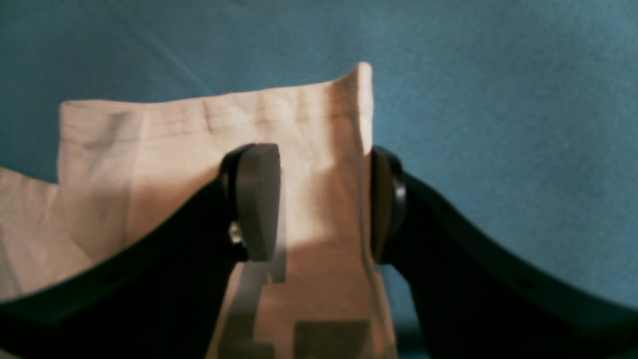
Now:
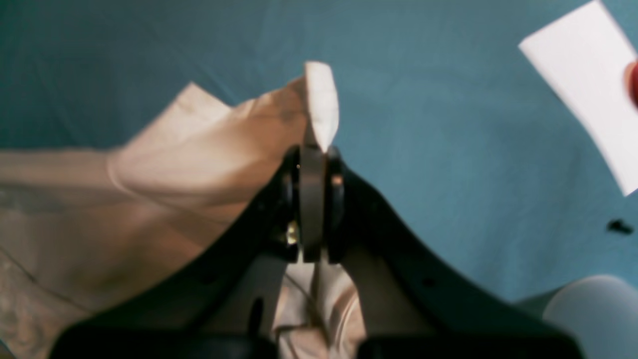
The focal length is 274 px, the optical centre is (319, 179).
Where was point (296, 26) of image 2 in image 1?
out of view
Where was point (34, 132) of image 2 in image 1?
out of view
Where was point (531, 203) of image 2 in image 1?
out of view
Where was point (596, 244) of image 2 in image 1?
out of view
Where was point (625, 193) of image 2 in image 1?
out of view
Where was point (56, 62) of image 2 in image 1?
out of view
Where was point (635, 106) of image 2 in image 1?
out of view
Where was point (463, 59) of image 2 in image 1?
out of view
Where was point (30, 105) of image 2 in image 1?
out of view
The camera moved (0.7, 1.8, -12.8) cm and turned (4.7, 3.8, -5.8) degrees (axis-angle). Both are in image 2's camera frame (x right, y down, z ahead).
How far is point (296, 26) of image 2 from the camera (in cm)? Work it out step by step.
Same point in image 1: out of view, so can't triangulate
Depth by eye: about 23.9 cm
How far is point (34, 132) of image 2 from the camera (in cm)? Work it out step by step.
Same point in image 1: out of view, so can't triangulate
Depth by eye: about 27.1 cm
